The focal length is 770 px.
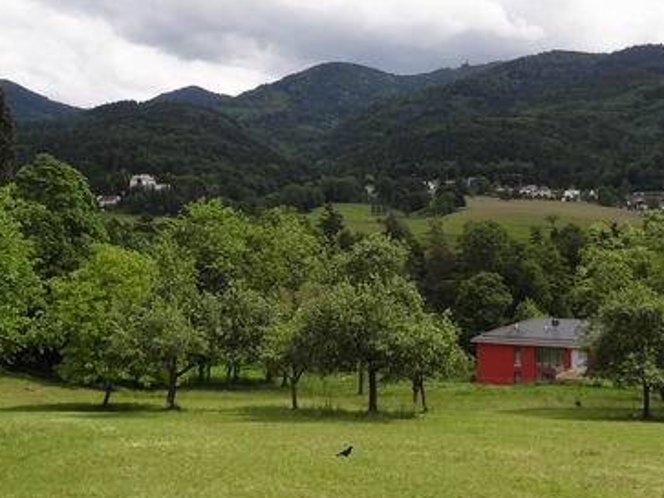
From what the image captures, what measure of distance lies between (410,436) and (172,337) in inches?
752

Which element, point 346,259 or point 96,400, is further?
point 346,259

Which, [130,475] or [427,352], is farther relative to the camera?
[427,352]

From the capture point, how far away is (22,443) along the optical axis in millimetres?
24264

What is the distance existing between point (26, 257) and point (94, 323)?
79.9 feet

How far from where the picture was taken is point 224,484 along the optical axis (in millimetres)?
19194

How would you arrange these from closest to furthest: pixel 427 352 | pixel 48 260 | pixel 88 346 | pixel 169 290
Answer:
1. pixel 427 352
2. pixel 88 346
3. pixel 169 290
4. pixel 48 260

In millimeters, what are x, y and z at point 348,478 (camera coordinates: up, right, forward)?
(-6010, 455, 20373)

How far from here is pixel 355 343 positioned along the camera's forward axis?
4098 cm

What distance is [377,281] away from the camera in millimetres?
43046

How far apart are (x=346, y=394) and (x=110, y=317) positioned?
19.3 meters

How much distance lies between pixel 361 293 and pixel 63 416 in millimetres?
15886

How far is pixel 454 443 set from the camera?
93.2 feet

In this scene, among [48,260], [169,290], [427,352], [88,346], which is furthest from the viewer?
[48,260]

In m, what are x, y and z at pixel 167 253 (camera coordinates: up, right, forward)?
(-0.42, -15.53, 74.28)

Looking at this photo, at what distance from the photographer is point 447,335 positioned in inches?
1668

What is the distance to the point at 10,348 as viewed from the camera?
25.6 metres

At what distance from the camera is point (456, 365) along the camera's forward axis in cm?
4192

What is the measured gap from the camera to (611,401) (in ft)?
176

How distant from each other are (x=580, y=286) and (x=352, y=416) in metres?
33.6

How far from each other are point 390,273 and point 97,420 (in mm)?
35949

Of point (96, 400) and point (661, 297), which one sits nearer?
point (661, 297)

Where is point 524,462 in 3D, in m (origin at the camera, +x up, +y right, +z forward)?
(-6.59, 5.96, 23.74)
